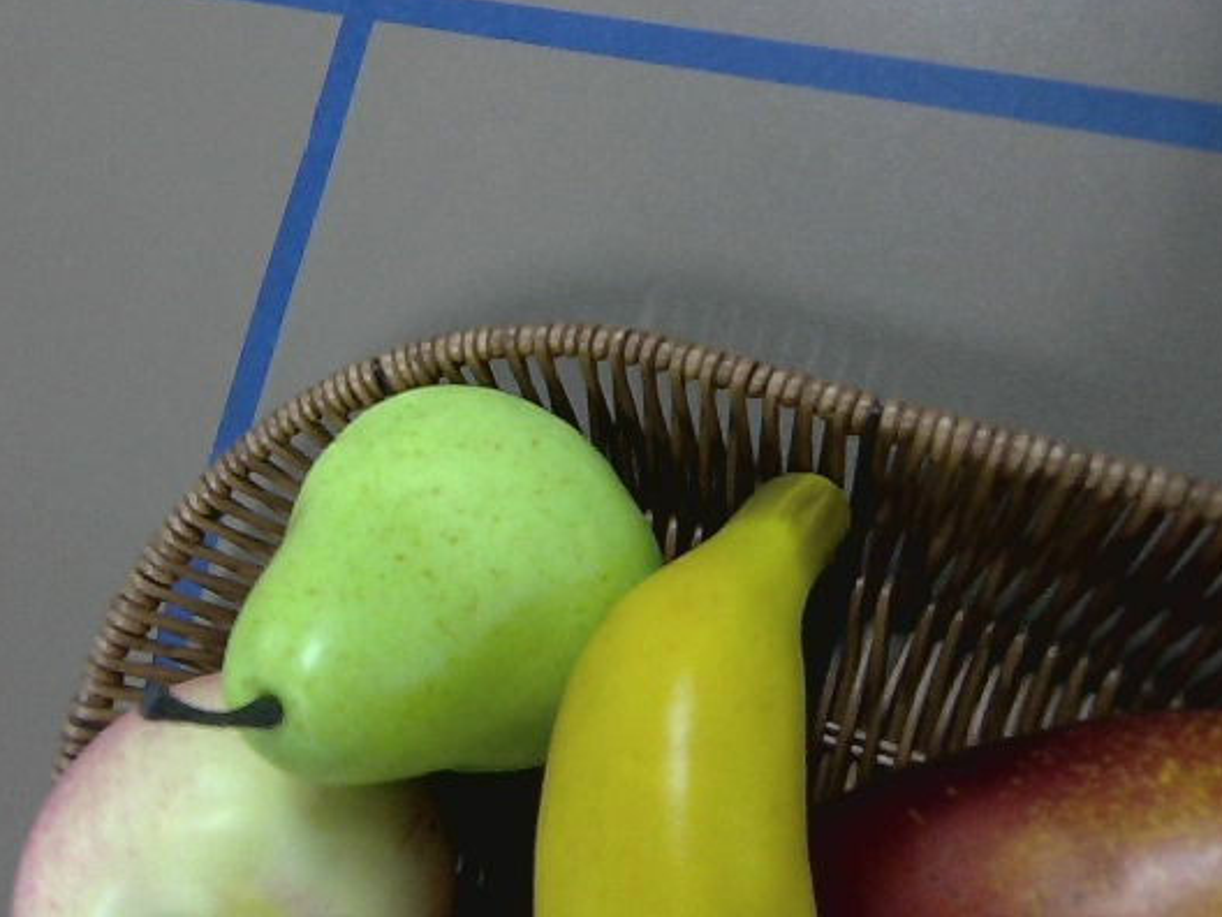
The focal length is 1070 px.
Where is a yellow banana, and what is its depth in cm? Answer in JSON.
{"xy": [674, 776], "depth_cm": 15.2}
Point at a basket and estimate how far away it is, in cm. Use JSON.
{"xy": [1024, 582], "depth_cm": 20.3}
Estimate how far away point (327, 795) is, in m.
0.189
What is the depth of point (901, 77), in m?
0.241
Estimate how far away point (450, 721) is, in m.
0.172
